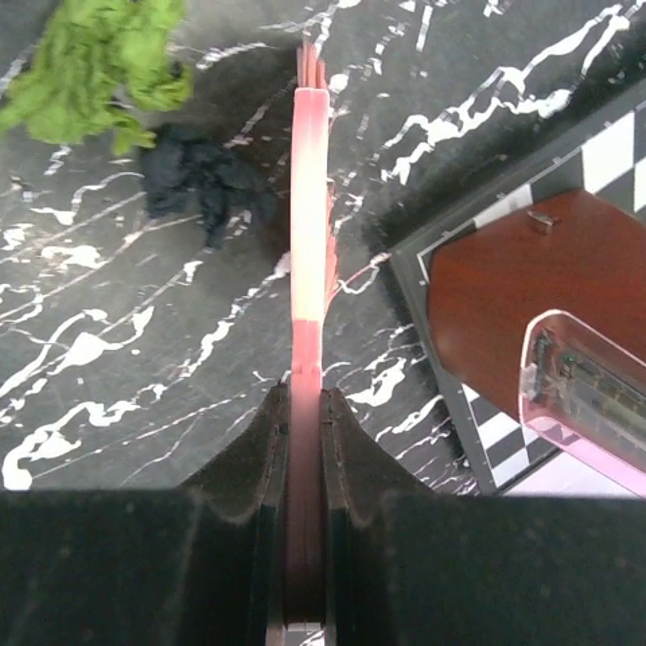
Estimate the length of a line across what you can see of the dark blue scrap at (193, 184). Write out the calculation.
Physical size ≈ 6.1 cm
Endpoints: (141, 155), (262, 224)
Size in the image = √((262 - 141)² + (224 - 155)²) = 139 px
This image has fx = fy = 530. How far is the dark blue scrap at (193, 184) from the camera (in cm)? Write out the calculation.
Depth = focal length · physical size / size in the image = 530 · 6.1 / 139 = 23.3 cm
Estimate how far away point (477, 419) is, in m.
0.386
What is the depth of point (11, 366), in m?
0.235
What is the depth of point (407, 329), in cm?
33.2
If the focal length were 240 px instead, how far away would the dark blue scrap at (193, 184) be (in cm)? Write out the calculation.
Depth = focal length · physical size / size in the image = 240 · 6.1 / 139 = 10.5 cm
